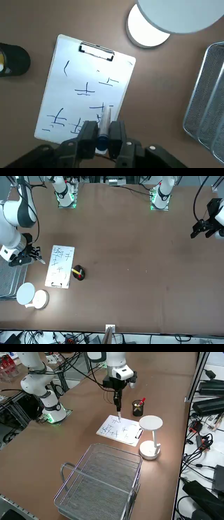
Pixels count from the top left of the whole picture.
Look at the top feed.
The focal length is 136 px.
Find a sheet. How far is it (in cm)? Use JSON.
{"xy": [88, 98], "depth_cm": 39.0}
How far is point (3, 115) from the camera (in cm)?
38.7
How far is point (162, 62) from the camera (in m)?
0.388
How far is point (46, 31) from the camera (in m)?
0.360
